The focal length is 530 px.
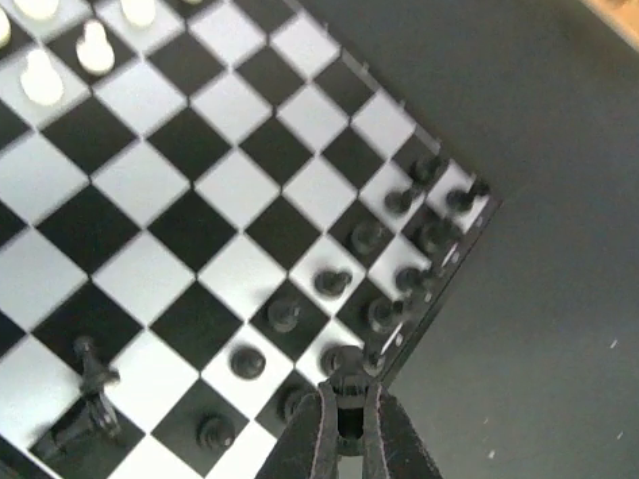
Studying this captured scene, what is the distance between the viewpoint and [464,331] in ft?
1.031

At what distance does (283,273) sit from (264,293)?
0.047 feet

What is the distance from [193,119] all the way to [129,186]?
1.90 inches

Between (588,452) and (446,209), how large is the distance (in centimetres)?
18.2

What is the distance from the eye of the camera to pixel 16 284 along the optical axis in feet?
0.730

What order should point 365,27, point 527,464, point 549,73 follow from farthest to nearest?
point 549,73, point 365,27, point 527,464

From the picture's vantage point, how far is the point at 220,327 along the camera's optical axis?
0.812 feet

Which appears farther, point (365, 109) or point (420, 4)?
point (420, 4)

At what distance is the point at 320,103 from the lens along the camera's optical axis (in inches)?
11.80

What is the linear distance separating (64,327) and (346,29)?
24.2 centimetres

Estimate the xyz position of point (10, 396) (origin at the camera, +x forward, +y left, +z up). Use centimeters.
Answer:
(21.2, 12.1, -6.1)

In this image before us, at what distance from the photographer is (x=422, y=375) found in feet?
0.972

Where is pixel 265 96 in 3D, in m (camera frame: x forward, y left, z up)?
(0.288, 0.029, 0.077)

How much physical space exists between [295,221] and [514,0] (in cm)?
28.4

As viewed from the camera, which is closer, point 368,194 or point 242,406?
point 242,406

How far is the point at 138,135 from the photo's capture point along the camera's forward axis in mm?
256

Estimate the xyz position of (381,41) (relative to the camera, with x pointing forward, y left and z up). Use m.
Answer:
(0.349, -0.041, 0.132)

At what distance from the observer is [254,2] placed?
302 mm

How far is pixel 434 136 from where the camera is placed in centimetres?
32.5

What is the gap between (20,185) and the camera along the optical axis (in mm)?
232

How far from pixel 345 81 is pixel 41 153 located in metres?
0.165

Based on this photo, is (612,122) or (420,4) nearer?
(420,4)

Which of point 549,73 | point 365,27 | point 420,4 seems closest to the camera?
point 365,27
